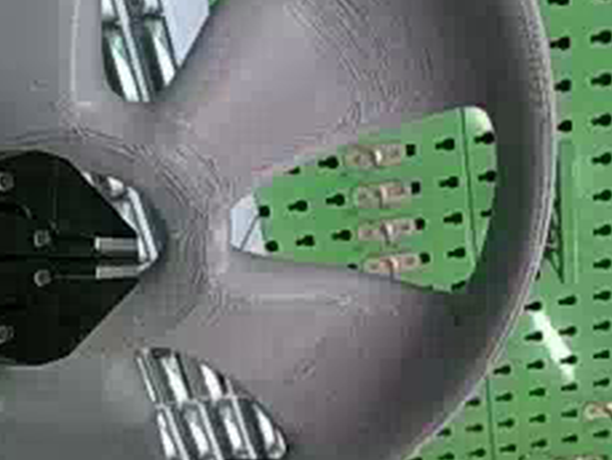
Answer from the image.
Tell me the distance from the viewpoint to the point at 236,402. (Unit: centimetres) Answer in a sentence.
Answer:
The depth is 69.0 cm.
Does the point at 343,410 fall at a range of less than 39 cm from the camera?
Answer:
Yes.
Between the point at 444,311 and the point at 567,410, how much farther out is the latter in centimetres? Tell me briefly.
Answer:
65.4 cm behind.
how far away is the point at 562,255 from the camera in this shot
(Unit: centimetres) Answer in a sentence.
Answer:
It's roughly 68.9 cm from the lens.
